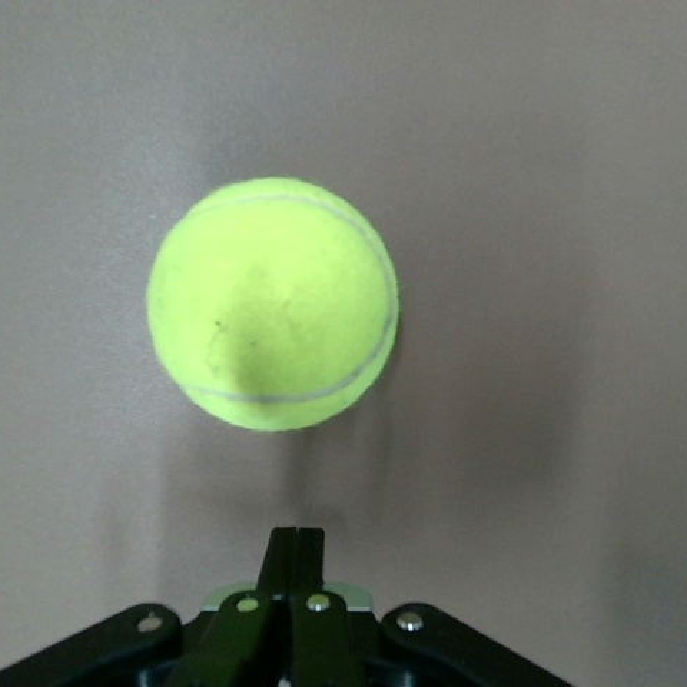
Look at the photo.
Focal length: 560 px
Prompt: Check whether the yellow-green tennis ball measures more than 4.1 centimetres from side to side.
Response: yes

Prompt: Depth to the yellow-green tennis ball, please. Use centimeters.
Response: about 11.8 centimetres

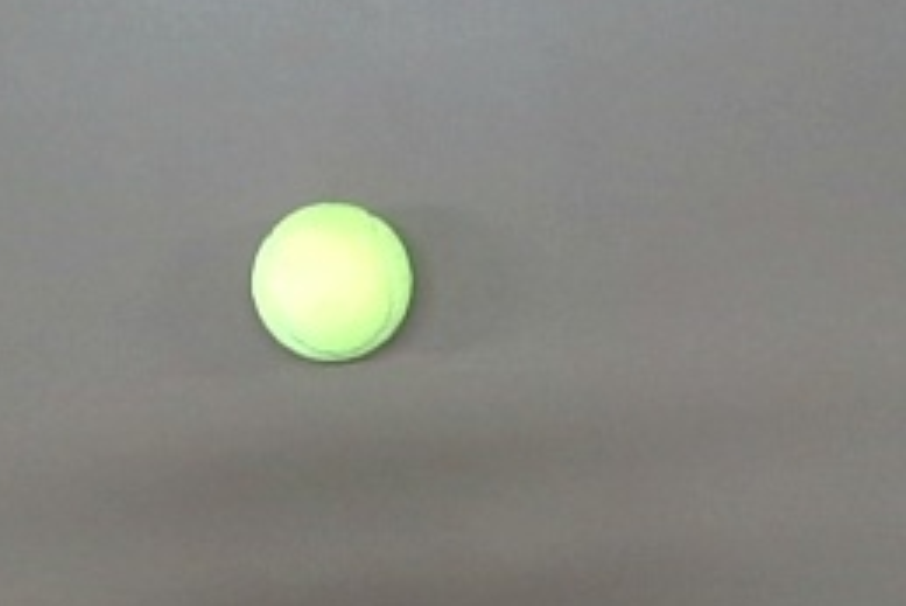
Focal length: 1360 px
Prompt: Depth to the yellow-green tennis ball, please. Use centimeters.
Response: about 54.2 centimetres

